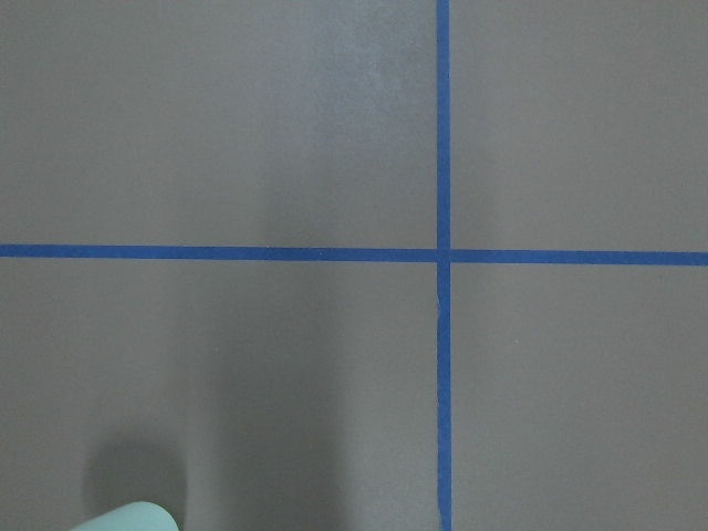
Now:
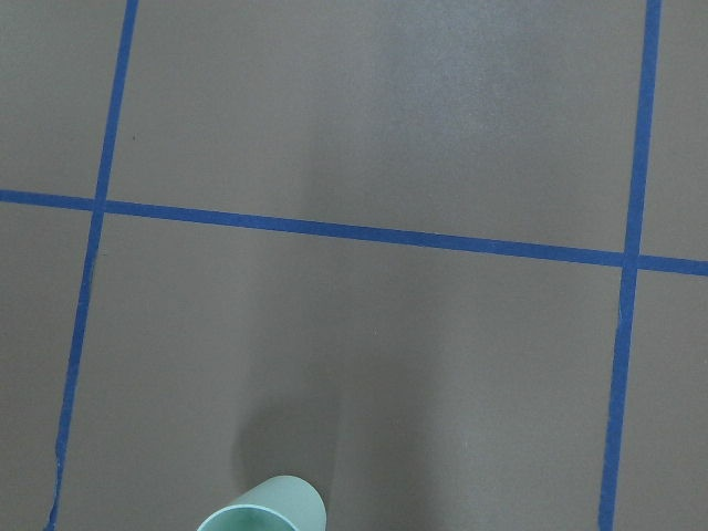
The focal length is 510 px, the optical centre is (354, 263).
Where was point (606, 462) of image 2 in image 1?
[440, 446]
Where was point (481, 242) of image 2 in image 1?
[309, 252]
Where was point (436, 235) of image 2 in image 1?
[266, 249]
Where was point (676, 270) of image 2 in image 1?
[483, 260]
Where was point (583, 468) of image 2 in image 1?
[420, 454]
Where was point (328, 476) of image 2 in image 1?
[180, 498]
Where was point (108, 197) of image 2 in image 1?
out of view
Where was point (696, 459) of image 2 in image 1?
[519, 432]
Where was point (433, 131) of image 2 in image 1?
[255, 151]
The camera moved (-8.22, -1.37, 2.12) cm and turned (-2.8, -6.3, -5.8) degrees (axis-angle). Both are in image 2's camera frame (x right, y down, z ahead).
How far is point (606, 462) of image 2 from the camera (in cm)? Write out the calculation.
Same point in image 1: (440, 446)
Lens distortion: small
With the camera's turn undone = (440, 446) rotated by (2.8, 6.3, 5.8) degrees = (479, 433)
Disparity in x = 479 − 606 = -127 px
Pixels from centre = 479 − 354 = 125 px
Depth = (focal length × move right − pixels from centre × move ahead) / disparity = (510 × (-8.22) − 125 × 2.12) / (-127) = (-4192.2 − 265) / (-127) = -4457.2 / (-127) = 35.1 cm
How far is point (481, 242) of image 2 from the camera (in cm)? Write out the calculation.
Same point in image 1: (309, 252)
Lens distortion: small
With the camera's turn undone = (309, 252) rotated by (2.8, 6.3, 5.8) degrees = (368, 225)
Disparity in x = 368 − 481 = -113 px
Pixels from centre = 368 − 354 = 14 px
Depth = (focal length × move right − pixels from centre × move ahead) / disparity = (510 × (-8.22) − 14 × 2.12) / (-113) = (-4192.2 − 29.68) / (-113) = -4221.88 / (-113) = 37.4 cm
